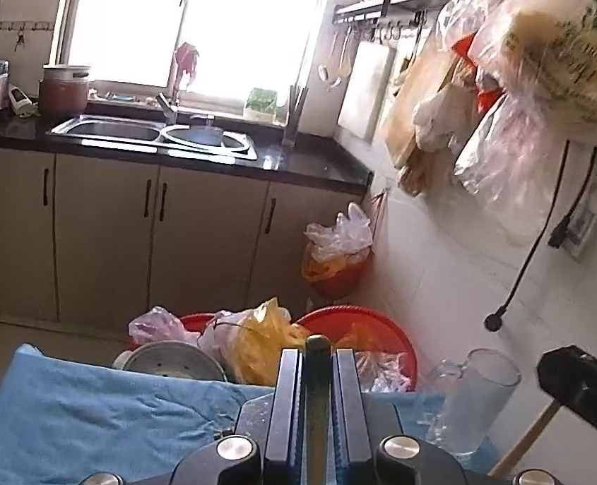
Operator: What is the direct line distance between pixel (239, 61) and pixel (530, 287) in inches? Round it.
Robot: Straight line: 64 in.
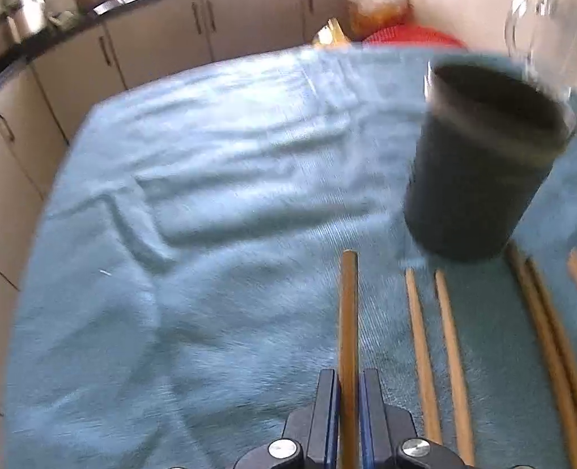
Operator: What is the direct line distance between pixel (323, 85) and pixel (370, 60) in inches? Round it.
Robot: Straight line: 4 in.
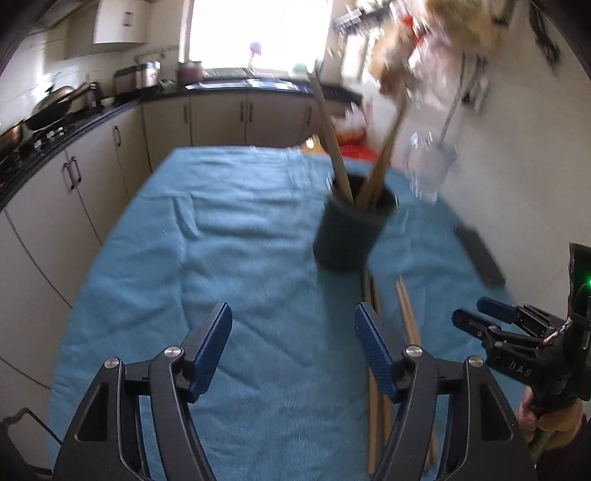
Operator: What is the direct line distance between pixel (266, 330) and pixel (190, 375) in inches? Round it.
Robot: Straight line: 6 in.
